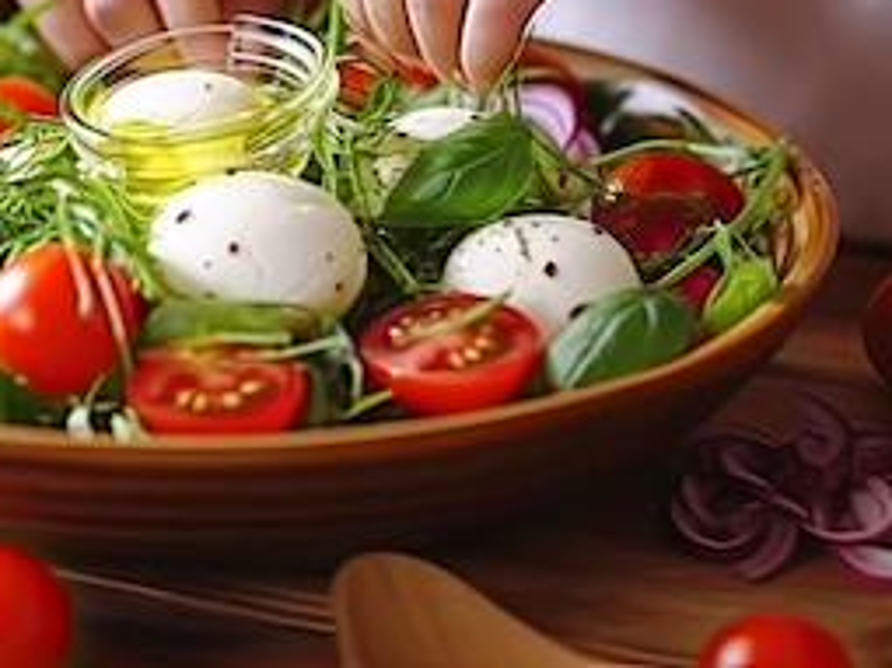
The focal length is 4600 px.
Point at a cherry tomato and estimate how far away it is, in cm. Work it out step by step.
Position in the image: (215, 389)
Opposite edges: (127, 386), (306, 393)
Span in the image = sqrt((306 - 127)**2 + (393 - 386)**2) = 179 px
Physical span ~ 4.3 cm
Depth = focal length * physical span / span in the image = 4600 * 4.3 / 179 = 110.5 cm
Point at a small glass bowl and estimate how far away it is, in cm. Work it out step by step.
Position in the image: (201, 103)
Opposite edges: (68, 134), (337, 75)
Span in the image = sqrt((337 - 68)**2 + (134 - 75)**2) = 275 px
Physical span ~ 7.3 cm
Depth = focal length * physical span / span in the image = 4600 * 7.3 / 275 = 122.1 cm
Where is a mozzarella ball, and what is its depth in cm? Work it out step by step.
Position in the image: (260, 243)
Opposite edges: (152, 225), (369, 260)
Span in the image = sqrt((369 - 152)**2 + (260 - 225)**2) = 220 px
Physical span ~ 5.5 cm
Depth = focal length * physical span / span in the image = 4600 * 5.5 / 220 = 115.0 cm
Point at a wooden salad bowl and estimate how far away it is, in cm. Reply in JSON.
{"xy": [197, 470], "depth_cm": 108.0}
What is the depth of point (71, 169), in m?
1.201
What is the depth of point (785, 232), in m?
1.227
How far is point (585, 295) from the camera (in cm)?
115.5
